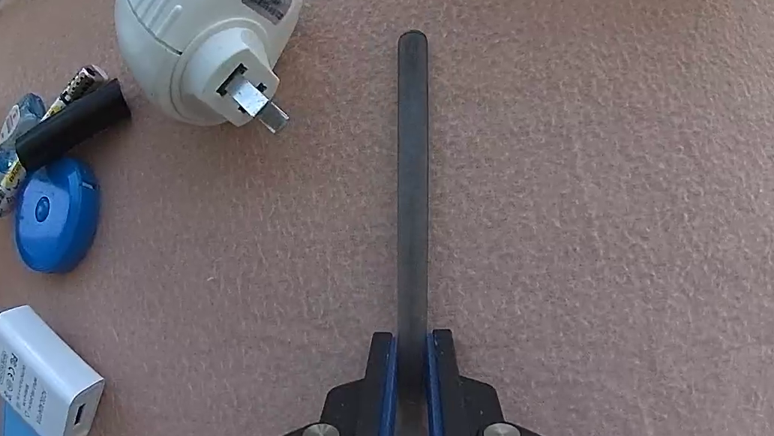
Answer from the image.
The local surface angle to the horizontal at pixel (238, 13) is 81°.
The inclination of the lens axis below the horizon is 74°.
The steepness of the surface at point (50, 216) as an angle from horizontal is 2°.
